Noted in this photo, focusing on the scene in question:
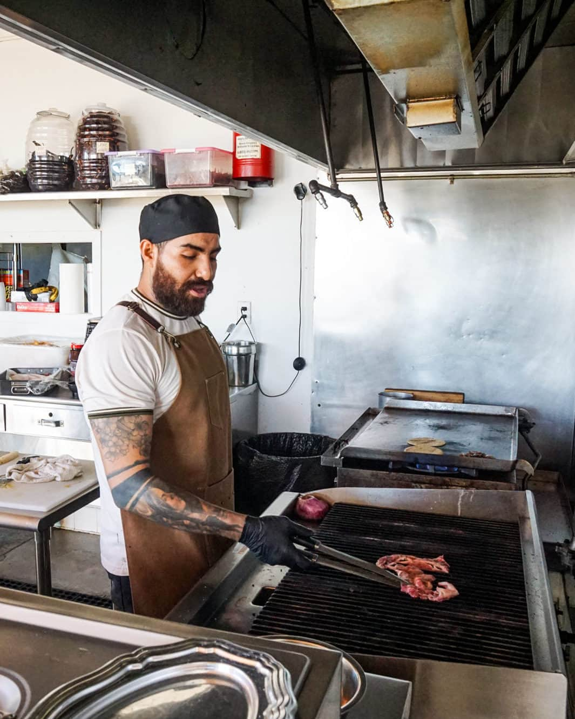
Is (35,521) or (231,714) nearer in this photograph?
(231,714)

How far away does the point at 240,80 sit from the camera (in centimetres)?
183

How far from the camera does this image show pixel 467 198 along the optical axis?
11.7 feet

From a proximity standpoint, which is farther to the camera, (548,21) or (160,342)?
(548,21)

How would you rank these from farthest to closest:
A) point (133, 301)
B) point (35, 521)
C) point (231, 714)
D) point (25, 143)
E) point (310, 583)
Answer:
1. point (25, 143)
2. point (35, 521)
3. point (133, 301)
4. point (310, 583)
5. point (231, 714)

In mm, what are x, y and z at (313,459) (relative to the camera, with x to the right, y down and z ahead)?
(137, 517, 3494)

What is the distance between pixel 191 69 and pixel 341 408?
2.62 meters

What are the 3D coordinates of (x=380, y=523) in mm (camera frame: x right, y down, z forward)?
(285, 503, 2066)

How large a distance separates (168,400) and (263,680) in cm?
140

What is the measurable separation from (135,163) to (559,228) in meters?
2.41

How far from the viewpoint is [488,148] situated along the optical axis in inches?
138

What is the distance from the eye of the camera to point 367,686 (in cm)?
118

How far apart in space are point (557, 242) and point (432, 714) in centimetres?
282

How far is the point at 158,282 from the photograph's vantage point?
2.01m

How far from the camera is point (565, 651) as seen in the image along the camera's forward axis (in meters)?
1.71

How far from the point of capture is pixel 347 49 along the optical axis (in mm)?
3213

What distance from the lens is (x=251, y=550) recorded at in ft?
5.64

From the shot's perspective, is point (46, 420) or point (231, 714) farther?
point (46, 420)

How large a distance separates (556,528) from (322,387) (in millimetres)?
1573

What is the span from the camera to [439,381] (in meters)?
3.71

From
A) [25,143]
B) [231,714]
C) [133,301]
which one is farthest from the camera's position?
[25,143]

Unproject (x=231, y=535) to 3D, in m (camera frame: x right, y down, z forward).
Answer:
(-0.14, 0.44, 1.68)

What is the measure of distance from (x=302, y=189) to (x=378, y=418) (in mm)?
1446
